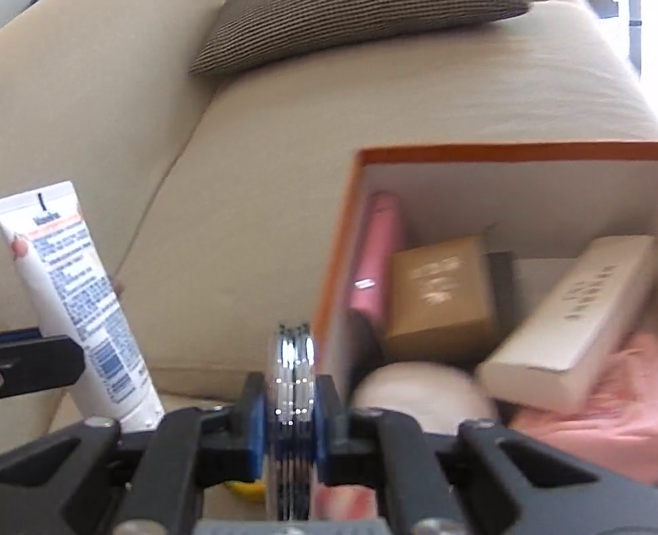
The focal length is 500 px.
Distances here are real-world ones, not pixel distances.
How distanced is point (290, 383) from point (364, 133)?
18.17 inches

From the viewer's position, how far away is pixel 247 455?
0.296 feet

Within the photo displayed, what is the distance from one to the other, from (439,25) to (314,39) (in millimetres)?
185

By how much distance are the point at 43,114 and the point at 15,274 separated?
20.4cm

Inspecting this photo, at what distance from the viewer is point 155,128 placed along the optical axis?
2.179 ft

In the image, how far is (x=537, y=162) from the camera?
300mm

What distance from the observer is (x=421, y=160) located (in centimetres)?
31.7

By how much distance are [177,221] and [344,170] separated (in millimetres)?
195

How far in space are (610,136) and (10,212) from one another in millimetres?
518

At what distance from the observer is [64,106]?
0.547 metres

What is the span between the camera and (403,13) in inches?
25.42

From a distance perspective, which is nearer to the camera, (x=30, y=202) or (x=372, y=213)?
(x=30, y=202)

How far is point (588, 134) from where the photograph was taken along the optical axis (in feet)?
1.514

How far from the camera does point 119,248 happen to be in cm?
57.7

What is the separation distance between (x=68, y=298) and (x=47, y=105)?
48.4cm

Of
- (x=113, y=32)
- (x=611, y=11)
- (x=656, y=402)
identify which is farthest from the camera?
(x=611, y=11)

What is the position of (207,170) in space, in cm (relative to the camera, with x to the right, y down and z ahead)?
(-14.7, -11.8, 60.2)

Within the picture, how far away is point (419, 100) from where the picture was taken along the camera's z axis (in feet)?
1.836

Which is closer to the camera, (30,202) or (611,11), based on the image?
(30,202)

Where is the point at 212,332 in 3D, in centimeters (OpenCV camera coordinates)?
(-9.7, 5.4, 41.8)

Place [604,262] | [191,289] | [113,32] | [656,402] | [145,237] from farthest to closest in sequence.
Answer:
[113,32]
[145,237]
[191,289]
[604,262]
[656,402]

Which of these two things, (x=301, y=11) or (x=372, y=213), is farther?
(x=301, y=11)

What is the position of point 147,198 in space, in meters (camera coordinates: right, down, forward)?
(-0.235, -0.091, 0.631)
